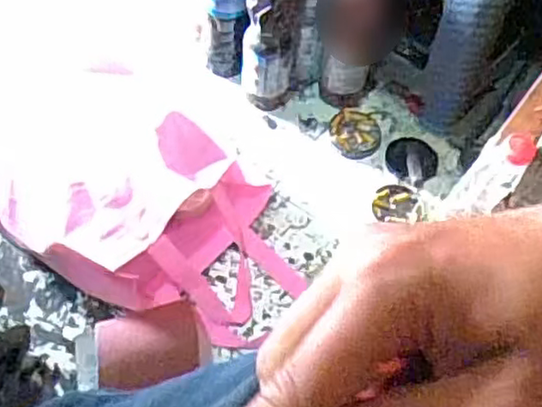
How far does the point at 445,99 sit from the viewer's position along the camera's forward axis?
0.92 metres

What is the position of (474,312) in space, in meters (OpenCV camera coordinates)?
(0.055, 0.029, 0.179)

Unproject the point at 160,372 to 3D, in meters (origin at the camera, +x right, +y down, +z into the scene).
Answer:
(-0.107, 0.164, 0.649)

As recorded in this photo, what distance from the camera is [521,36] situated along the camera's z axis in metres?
0.82

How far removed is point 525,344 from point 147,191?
0.54 m

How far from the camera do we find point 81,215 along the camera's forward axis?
0.67 m

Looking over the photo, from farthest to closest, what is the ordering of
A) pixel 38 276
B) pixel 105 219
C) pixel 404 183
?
pixel 404 183, pixel 38 276, pixel 105 219

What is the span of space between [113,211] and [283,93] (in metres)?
0.31

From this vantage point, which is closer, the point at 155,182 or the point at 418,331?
the point at 418,331

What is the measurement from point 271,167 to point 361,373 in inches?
26.79

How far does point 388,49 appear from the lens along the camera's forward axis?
875mm

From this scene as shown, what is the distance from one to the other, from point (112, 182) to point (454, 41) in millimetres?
446

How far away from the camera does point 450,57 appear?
2.775ft

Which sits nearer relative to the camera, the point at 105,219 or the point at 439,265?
the point at 439,265

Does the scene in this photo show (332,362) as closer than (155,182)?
Yes

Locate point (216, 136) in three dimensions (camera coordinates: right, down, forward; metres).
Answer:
(-0.070, -0.087, 0.860)

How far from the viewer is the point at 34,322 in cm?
73.5

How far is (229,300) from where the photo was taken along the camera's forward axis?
767 mm

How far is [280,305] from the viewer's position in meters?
0.77

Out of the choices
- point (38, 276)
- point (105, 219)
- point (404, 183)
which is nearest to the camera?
point (105, 219)

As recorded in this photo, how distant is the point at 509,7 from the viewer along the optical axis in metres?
0.76

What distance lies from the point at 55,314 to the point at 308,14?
1.531ft

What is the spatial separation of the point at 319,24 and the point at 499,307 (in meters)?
0.71
